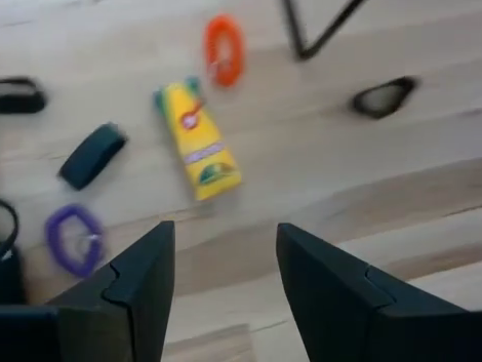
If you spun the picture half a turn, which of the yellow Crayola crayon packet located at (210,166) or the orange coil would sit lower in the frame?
the orange coil
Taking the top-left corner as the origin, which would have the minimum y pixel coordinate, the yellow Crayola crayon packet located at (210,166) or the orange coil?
the orange coil
